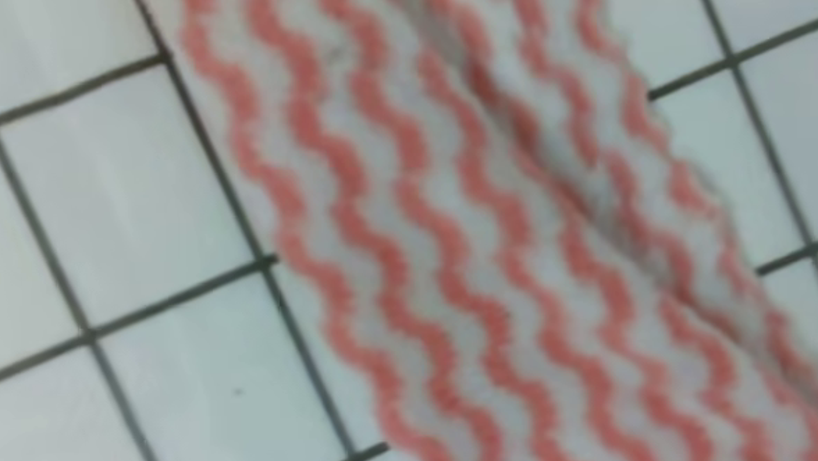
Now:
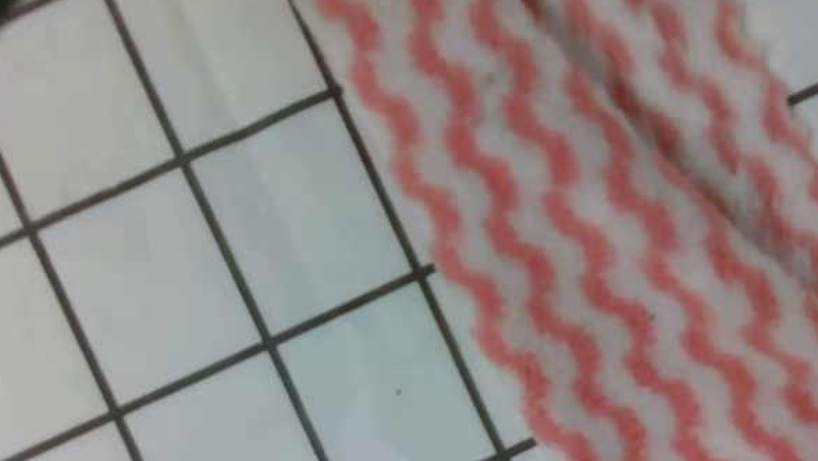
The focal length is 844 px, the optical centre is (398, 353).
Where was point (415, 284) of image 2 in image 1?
[258, 276]
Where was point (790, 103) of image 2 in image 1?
[651, 98]
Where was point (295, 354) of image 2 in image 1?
[120, 349]
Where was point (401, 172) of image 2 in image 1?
[243, 151]
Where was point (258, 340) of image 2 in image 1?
[76, 333]
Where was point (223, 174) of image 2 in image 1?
[37, 144]
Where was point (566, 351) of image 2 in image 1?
[420, 350]
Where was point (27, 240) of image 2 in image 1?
out of view
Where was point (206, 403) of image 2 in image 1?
[15, 404]
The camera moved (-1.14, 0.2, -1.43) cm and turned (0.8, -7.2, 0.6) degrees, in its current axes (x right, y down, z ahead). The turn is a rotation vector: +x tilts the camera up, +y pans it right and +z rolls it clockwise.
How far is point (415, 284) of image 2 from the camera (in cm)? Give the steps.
In image 1: (258, 276)
Lens distortion: small
Corrected for the turn = (258, 276) rotated by (-0.8, 7.2, -0.6) degrees = (365, 290)
Parallax in x = 365 - 415 = -50 px
Pixels from centre = 365 - 398 = -33 px
Depth = (focal length × move right - pixels from centre × move ahead) / parallax = (844 × (-1.14) - (-33) × (-1.43)) / (-50) = (-962.16 - 47.19) / (-50) = -1009.35 / (-50) = 20.2 cm
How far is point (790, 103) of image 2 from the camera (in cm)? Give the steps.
In image 1: (651, 98)
Lens distortion: small
Corrected for the turn = (651, 98) rotated by (-0.8, 7.2, -0.6) degrees = (768, 96)
Parallax in x = 768 - 790 = -22 px
Pixels from centre = 768 - 398 = 370 px
Depth = (focal length × move right - pixels from centre × move ahead) / parallax = (844 × (-1.14) - 370 × (-1.43)) / (-22) = (-962.16 - (-529.1)) / (-22) = -433.06 / (-22) = 19.7 cm
